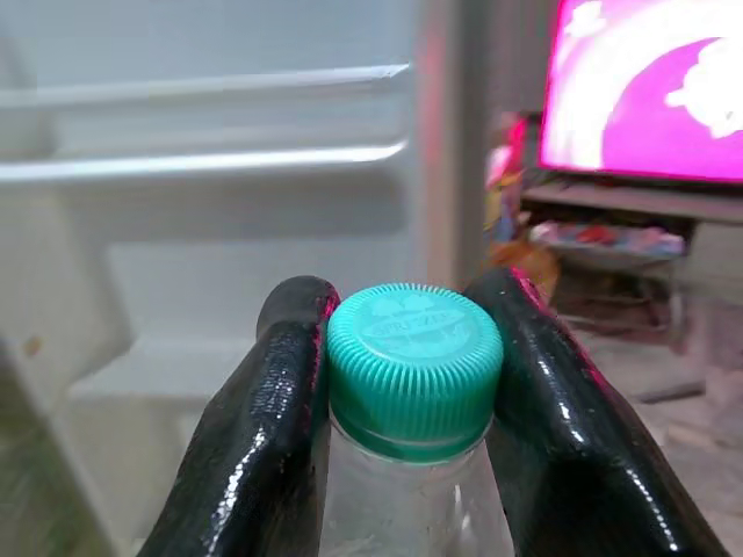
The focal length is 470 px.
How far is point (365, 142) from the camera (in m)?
0.31
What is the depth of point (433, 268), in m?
0.34
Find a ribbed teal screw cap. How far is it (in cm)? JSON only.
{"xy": [413, 348], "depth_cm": 7.3}
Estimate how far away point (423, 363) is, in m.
0.07
